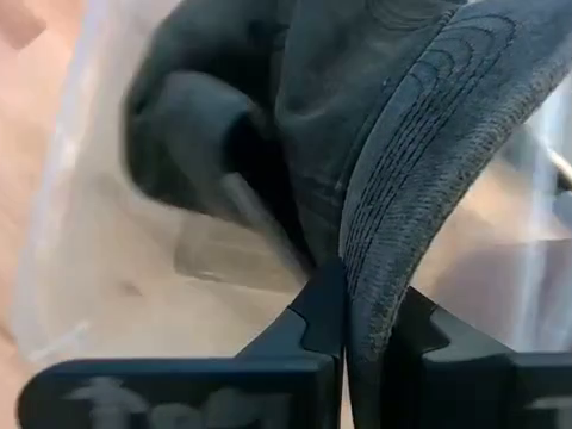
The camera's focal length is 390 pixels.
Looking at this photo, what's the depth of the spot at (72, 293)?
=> approximately 11.0 inches
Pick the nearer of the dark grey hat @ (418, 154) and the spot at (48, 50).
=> the dark grey hat @ (418, 154)
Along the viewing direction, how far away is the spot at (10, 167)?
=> approximately 11.1 inches
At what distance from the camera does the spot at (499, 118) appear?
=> approximately 2.7 inches
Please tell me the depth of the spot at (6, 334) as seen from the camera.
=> approximately 10.8 inches
